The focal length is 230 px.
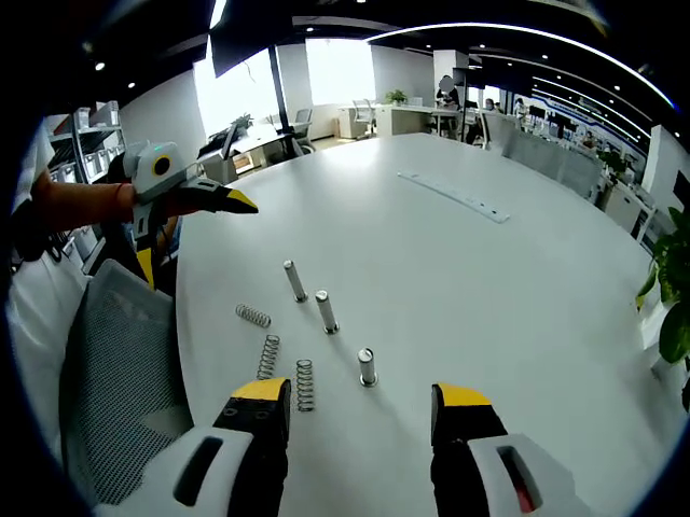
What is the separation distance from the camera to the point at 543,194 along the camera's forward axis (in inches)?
19.20

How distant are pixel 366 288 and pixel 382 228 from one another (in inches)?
5.30

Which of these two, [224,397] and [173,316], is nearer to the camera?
[224,397]

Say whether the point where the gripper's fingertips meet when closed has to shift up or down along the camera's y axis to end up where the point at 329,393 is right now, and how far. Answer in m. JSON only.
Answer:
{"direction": "down", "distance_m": 0.050}

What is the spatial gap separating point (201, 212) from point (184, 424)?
0.57m

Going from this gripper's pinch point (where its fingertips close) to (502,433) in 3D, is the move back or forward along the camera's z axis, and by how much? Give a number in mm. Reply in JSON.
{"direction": "back", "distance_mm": 72}

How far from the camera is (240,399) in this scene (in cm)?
8.0

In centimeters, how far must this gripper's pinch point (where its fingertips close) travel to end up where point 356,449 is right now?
9.3

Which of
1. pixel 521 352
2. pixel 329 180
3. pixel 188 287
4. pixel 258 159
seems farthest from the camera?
pixel 258 159

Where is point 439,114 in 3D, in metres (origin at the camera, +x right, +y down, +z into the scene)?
(1.432, -2.727, 2.969)

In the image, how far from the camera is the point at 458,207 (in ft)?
1.37

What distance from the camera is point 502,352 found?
7.97 inches

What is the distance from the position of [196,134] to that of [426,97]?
17.112ft

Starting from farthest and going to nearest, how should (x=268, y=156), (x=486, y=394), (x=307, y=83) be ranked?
(x=307, y=83)
(x=268, y=156)
(x=486, y=394)

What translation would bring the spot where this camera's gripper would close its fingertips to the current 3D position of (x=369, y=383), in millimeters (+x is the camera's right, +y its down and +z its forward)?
(10, 40, 74)

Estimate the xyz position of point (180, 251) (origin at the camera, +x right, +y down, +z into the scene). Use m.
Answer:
(-0.387, -0.055, 0.401)

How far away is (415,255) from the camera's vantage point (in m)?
0.32

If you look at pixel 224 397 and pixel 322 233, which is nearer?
pixel 224 397

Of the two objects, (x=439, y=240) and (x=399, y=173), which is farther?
(x=399, y=173)

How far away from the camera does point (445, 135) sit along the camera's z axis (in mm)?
3486

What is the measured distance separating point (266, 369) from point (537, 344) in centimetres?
31.1

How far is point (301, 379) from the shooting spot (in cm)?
20.6

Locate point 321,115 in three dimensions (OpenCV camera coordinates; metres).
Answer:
(-0.656, -3.220, 3.748)

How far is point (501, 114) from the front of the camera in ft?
3.68

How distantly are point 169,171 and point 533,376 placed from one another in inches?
19.00

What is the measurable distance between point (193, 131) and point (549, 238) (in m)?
4.52

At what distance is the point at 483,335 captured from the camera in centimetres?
22.2
